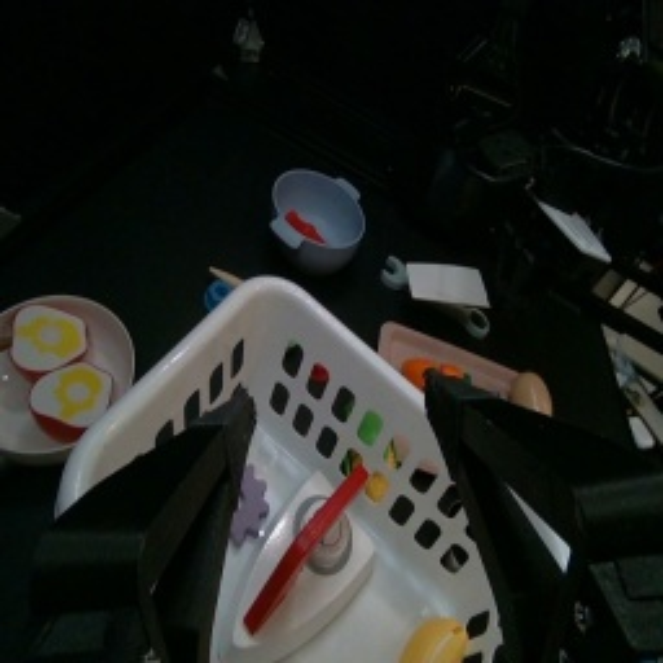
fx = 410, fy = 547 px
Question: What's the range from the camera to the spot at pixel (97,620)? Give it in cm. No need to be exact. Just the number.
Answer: 7

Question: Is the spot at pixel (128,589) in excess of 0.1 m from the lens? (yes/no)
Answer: no

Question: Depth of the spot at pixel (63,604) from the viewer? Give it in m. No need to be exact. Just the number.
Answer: 0.07

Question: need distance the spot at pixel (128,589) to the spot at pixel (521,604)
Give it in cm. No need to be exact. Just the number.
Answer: 9

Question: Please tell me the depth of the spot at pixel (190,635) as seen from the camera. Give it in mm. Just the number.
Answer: 97

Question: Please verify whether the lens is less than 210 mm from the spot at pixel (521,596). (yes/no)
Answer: yes

